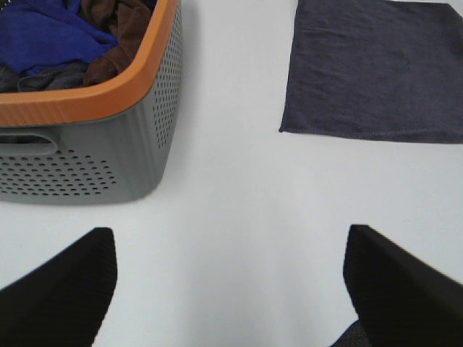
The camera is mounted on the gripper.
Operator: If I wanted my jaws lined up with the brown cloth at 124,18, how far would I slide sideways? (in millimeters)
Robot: left: 128 millimeters
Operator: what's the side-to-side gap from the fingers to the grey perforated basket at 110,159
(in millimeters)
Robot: left: 101 millimeters
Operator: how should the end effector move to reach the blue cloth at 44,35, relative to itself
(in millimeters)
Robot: left: 222 millimeters, up: 56 millimeters, forward: 367 millimeters
